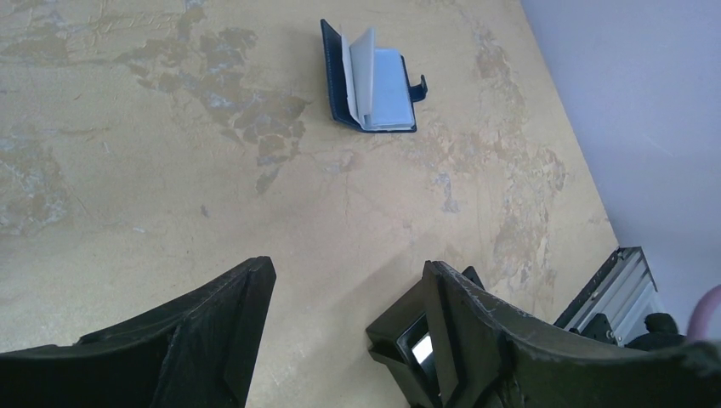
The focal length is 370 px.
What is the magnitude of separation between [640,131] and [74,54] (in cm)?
79.5

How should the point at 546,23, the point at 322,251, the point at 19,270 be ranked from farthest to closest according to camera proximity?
the point at 546,23 > the point at 322,251 > the point at 19,270

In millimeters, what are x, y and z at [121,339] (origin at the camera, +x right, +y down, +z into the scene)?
(-46, 25, 68)

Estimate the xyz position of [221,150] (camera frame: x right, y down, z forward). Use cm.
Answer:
(-13.8, -5.3, 35.2)

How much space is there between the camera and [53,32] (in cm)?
29.8

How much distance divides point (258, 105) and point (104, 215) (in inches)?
6.75

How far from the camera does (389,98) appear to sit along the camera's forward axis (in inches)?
17.23

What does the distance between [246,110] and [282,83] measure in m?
0.052

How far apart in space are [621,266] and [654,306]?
0.125 meters

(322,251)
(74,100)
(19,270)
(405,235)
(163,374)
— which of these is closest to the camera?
(163,374)

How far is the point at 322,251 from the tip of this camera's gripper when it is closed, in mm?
244

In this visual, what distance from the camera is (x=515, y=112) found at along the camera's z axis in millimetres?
590

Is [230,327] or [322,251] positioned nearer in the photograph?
[230,327]

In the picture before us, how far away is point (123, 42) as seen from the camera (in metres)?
0.323

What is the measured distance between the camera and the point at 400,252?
439mm

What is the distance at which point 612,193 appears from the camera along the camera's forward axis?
2.342ft

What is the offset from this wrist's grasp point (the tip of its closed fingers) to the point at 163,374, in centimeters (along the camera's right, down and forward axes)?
(-3.1, 0.7, -8.0)

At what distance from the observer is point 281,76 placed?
0.395 m

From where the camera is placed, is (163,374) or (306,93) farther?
(306,93)

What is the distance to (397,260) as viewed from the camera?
434 mm

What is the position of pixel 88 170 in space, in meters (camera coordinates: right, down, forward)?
(-0.226, -0.029, 0.296)

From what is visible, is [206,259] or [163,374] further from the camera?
[206,259]

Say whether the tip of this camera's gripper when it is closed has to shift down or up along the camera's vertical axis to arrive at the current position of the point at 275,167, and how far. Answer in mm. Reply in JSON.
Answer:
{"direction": "up", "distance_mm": 64}

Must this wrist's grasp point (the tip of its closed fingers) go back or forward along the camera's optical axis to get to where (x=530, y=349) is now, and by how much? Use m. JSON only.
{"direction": "back", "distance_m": 0.086}

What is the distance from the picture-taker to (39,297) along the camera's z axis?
0.270 metres

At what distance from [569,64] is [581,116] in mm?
100

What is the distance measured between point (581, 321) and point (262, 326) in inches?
24.28
